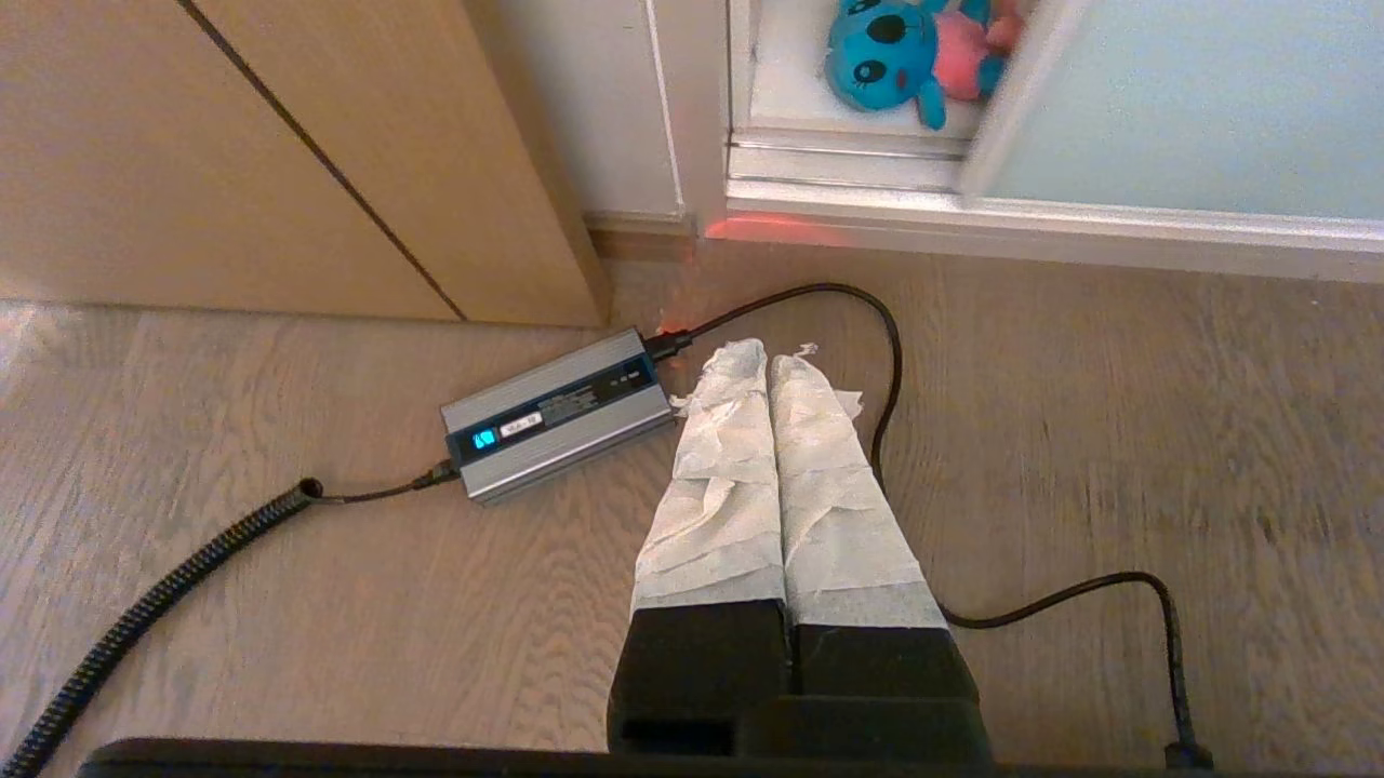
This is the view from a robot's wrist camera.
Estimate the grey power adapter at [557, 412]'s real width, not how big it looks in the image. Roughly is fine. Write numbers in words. One hundred seven millimetres.
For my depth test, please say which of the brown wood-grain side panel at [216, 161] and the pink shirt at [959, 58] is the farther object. The pink shirt.
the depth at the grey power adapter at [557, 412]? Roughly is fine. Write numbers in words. Seven hundred nineteen millimetres.
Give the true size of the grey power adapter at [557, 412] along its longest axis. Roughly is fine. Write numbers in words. Two hundred twenty-five millimetres.
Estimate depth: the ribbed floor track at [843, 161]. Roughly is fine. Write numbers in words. Seven hundred seventy-seven millimetres.
